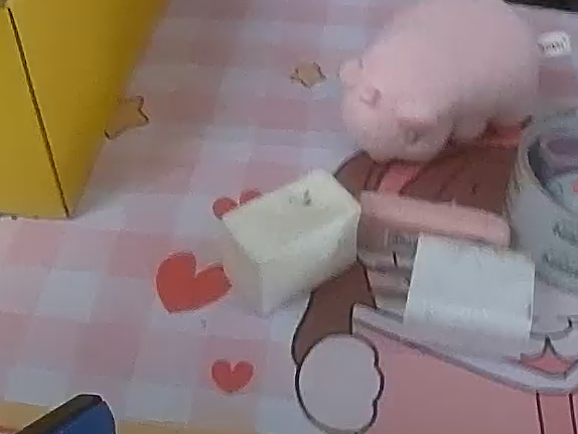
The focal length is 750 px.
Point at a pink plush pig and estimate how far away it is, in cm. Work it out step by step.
Location: (453, 67)
Endpoints: (409, 3), (464, 140)
Apparent size = √((464 − 409)² + (140 − 3)²) = 148 px
Actual size ≈ 7.4 cm
Depth = focal length × actual size / apparent size = 750 × 7.4 / 148 = 37.5 cm
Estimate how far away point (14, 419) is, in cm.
27.2
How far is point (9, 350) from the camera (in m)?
0.29
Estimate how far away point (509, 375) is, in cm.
30.0
